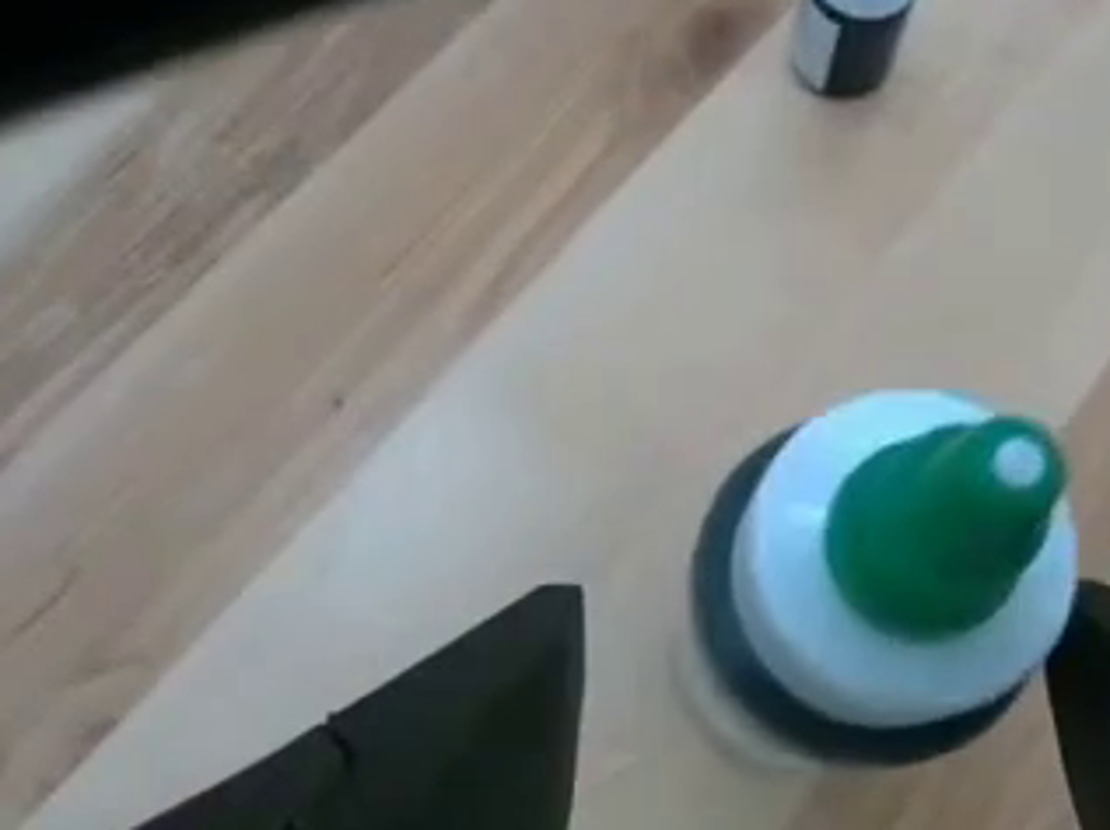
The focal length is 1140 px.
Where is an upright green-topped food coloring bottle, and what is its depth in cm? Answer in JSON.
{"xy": [898, 579], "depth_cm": 8.7}
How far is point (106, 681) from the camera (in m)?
0.183
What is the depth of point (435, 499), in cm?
19.4
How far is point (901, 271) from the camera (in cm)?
20.9
